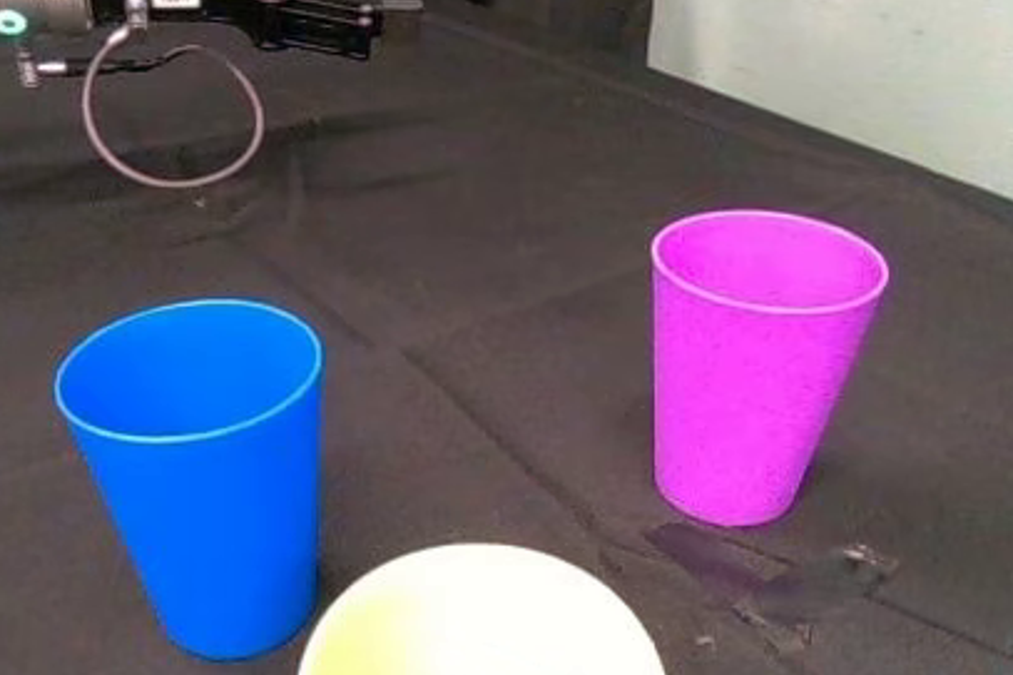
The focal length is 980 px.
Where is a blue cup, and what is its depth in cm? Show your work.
Location: (192, 399)
Opposite edges: (189, 302), (189, 648)
Apparent size = 648 − 302 = 346 px
Physical size ≈ 9.3 cm
Depth = focal length × physical size / apparent size = 980 × 9.3 / 346 = 26.3 cm
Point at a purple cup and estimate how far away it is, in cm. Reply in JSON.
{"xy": [772, 337], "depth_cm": 25.4}
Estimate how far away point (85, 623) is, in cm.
28.0
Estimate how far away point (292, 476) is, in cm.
23.6
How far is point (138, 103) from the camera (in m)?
0.667
